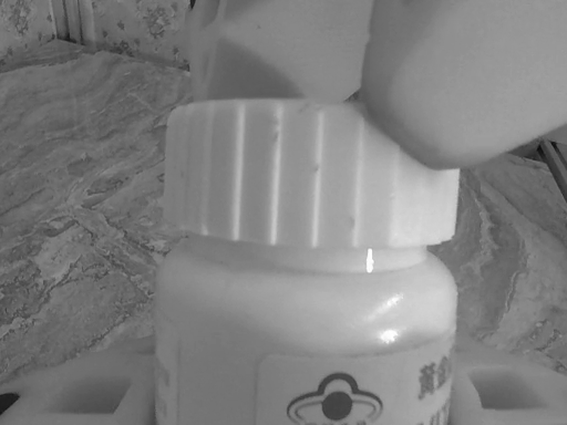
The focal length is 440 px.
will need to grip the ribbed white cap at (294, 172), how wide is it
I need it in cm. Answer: 1.5
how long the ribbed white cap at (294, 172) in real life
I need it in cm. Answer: 3.7
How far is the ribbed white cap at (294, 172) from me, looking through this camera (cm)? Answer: 4.5
